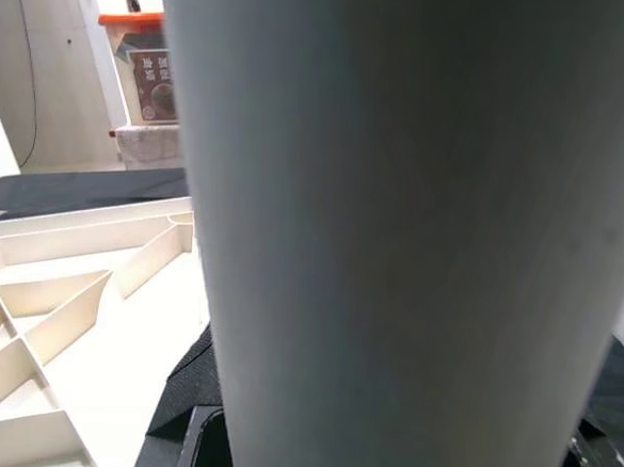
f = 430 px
The gripped leg at column 397, row 236 is how far from the camera?
=> 43 millimetres
Find out if the ribbed tabletop at column 66, row 299 is farther than 630 millimetres from the camera
(Y/N)
=> N
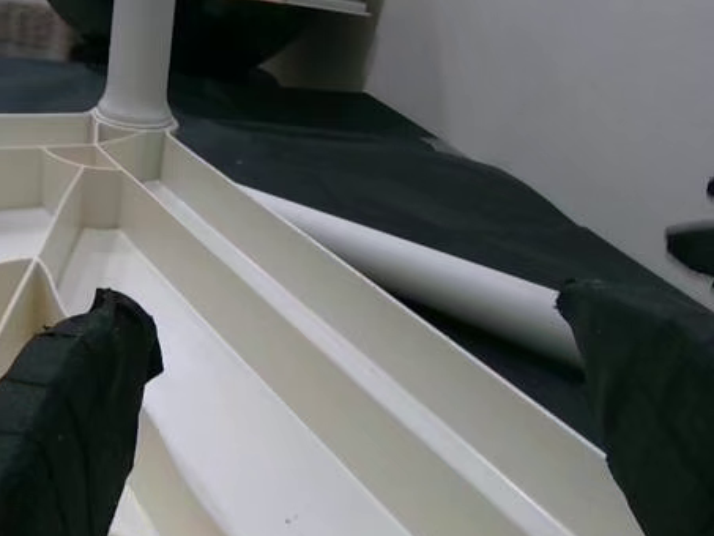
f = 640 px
Point column 528, row 489 is how far from the camera?
=> 243 millimetres
Find out if the loose white leg at column 421, row 276 is farther than 700 millimetres from the camera
(Y/N)
=> N
